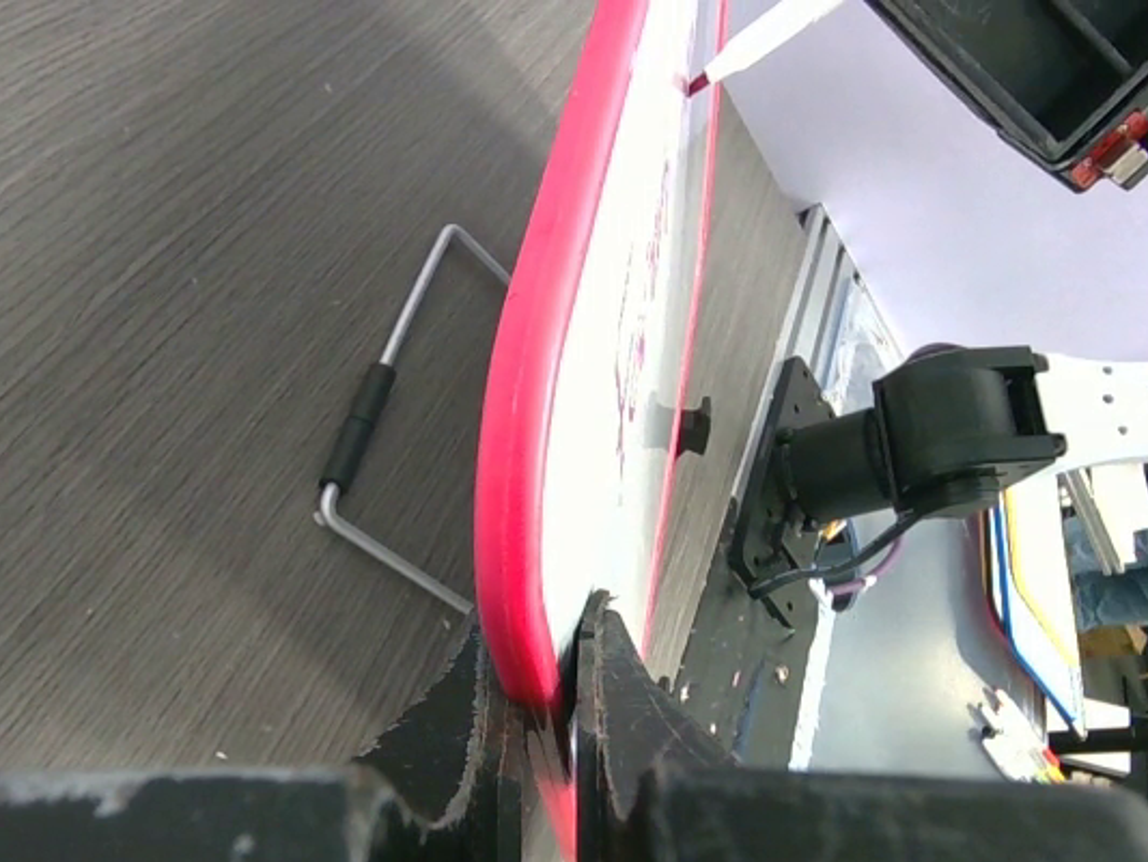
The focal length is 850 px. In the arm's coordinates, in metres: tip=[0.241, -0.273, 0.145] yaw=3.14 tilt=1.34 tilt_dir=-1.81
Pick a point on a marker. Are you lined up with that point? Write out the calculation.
Marker: at (772, 31)
Where the gripper would land if lowered vertically: (203, 706)
Offset right in the image: about 0.050 m
Offset up in the image: about 0.159 m
Image right, in the arm's axes = (cos(yaw), sin(yaw)) = (cos(3.14), sin(3.14)) = (-1.000, 0.002)
Image up, in the arm's axes = (-sin(yaw), cos(yaw)) = (-0.002, -1.000)
Move = offset right * image right + offset up * image up = 0.050 * (-1.000, 0.002) + 0.159 * (-0.002, -1.000) = (-0.050, -0.159) m
New position = tip + move = (0.241, -0.273) + (-0.050, -0.159) = (0.191, -0.432) m
Length of the move = sqrt((-0.050)^2 + (-0.159)^2) = 0.167 m
Lined up (within 0.02 m)? 0.167 >= 0.02, so no
